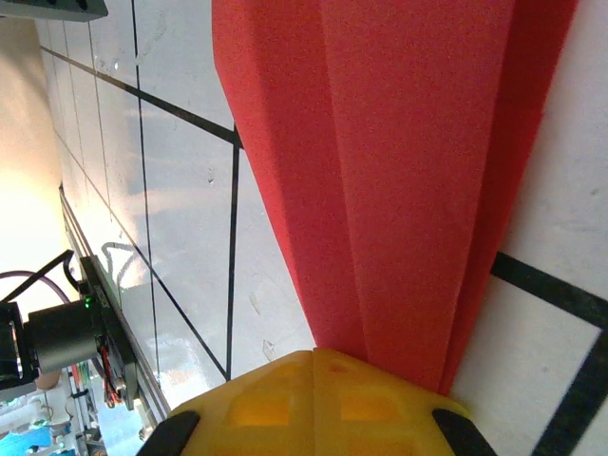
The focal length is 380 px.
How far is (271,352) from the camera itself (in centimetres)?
12.2

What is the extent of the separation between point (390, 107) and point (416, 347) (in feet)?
0.141

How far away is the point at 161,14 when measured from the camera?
143 millimetres

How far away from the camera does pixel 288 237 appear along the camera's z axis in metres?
0.092

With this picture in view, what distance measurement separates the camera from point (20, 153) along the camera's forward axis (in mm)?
551

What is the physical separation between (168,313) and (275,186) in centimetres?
15.0

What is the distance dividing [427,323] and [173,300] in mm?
164

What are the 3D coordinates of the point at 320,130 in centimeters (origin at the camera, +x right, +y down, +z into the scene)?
(0.3, -2.0, 7.6)

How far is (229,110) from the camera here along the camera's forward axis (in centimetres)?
11.5

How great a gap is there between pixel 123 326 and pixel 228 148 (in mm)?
282

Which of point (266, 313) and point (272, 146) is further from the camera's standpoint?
point (266, 313)

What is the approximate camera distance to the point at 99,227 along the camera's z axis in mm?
352

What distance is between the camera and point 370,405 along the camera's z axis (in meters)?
0.071

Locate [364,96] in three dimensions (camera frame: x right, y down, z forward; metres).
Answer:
(0.010, -0.023, 0.064)

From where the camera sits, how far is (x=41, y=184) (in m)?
0.585

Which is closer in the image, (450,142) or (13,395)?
(450,142)

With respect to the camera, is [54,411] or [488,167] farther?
[54,411]

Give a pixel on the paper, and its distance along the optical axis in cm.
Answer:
(399, 161), 6.2 cm
